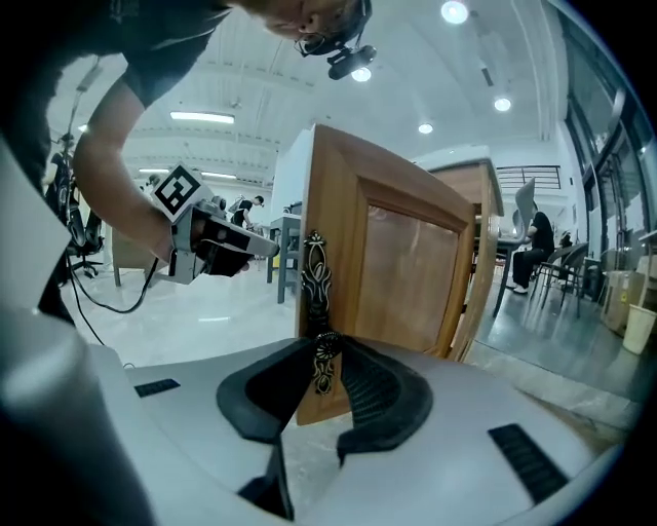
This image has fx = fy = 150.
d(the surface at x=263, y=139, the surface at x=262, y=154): 3 feet
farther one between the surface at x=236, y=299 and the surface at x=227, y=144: the surface at x=227, y=144
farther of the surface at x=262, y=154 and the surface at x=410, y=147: the surface at x=410, y=147
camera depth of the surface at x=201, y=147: 10 feet
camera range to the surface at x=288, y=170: 11 feet
